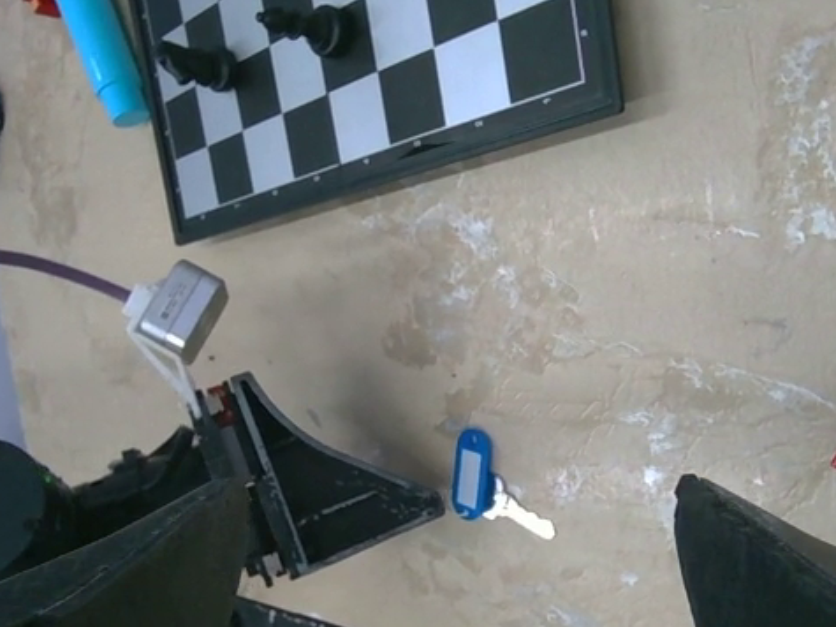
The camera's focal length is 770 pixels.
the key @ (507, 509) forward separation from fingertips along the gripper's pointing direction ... 15.0 centimetres
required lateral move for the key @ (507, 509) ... right
